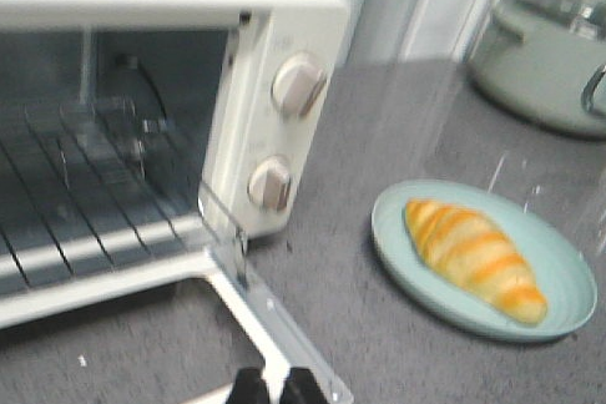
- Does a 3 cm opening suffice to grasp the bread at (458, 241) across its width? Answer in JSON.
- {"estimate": false}
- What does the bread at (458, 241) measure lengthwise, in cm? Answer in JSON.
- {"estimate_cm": 13.8}
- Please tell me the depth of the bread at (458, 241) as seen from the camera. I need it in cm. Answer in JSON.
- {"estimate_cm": 52.4}
